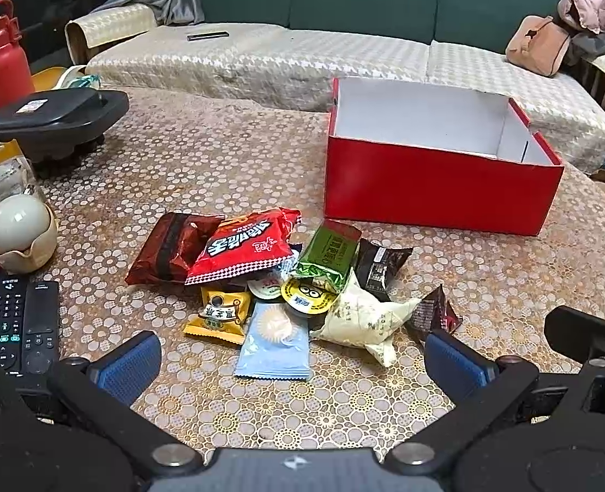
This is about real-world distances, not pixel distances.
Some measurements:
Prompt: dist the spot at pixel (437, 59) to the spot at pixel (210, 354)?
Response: 125.9 cm

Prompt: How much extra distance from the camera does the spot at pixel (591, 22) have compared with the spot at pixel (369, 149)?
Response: 61.3 cm

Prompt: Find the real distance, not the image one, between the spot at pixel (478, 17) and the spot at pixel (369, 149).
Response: 141.1 cm

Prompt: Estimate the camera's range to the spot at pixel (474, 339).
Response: 35.1 cm

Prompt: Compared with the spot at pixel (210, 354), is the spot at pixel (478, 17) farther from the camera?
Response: yes

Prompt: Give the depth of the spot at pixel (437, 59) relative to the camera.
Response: 122.3 cm

